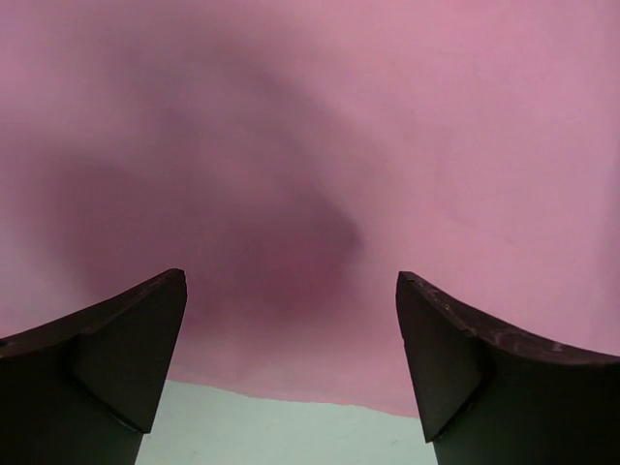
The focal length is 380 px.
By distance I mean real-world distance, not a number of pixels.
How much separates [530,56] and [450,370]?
14.1 cm

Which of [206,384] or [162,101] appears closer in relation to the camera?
[162,101]

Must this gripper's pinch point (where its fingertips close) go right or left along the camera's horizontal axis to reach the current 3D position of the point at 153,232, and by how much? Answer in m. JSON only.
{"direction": "left", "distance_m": 0.063}

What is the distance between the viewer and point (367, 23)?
0.477 ft

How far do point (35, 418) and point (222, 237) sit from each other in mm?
115

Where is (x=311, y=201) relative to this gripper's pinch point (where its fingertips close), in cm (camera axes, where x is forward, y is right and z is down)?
(2.7, 0.9, -3.2)

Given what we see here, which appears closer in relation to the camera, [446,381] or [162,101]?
[446,381]

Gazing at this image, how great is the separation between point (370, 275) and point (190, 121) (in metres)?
0.115

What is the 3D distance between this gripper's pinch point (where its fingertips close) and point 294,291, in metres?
0.050

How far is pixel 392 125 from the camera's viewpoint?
0.544 feet

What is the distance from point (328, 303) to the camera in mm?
205

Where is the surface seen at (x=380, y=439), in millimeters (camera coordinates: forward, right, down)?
(264, 53, 143)

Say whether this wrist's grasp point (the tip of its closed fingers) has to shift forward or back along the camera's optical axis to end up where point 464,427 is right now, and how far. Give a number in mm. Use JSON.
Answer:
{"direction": "back", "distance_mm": 63}

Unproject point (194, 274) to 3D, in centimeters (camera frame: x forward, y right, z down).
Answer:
(18.5, -5.3, 1.9)

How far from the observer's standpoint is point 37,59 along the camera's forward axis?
13.5cm

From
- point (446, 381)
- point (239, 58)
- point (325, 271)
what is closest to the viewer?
point (446, 381)

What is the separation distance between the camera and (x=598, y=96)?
172 mm

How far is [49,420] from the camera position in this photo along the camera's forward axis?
0.072 metres

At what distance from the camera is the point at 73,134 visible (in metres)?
0.149

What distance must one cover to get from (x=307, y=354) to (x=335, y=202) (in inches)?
3.73

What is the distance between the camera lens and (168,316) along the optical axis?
0.432 feet

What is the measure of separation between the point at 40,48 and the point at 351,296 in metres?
0.171

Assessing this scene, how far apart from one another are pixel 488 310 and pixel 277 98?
16.8 centimetres

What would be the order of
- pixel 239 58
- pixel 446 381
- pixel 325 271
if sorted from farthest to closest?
pixel 325 271
pixel 239 58
pixel 446 381

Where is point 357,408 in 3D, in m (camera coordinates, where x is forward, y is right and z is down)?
(0.246, 0.035, 0.112)

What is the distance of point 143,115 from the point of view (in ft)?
0.489

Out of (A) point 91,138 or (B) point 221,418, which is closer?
(A) point 91,138
